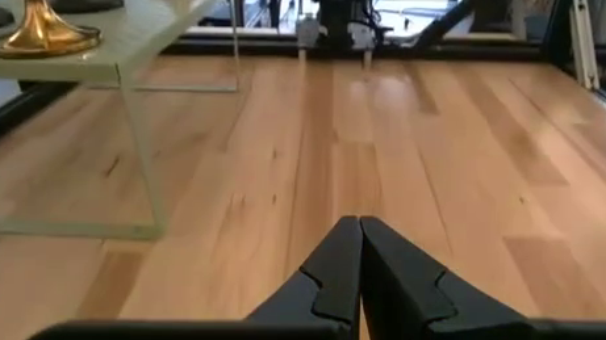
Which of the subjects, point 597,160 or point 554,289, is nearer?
point 554,289

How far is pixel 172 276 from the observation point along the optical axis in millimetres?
305

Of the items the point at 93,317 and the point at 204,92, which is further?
the point at 204,92

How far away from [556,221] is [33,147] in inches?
20.50

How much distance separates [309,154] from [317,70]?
0.894 ft

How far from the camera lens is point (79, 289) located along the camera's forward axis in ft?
0.969

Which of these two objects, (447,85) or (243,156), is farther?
(447,85)

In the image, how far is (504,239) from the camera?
0.331m

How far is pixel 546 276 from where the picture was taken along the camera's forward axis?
297 millimetres

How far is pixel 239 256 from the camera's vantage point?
1.052 ft

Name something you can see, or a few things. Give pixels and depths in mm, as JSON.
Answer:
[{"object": "gold holder", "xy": [37, 36], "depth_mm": 276}]

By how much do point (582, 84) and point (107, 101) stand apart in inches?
27.07

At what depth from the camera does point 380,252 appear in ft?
0.270

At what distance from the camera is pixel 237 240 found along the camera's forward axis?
0.335m

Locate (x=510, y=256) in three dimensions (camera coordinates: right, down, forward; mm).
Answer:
(157, 66, 315)

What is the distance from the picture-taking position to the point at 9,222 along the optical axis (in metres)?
0.357

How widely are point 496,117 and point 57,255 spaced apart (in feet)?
1.604

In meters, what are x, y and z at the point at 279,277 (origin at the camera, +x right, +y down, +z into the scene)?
(-0.016, 0.076, 0.302)
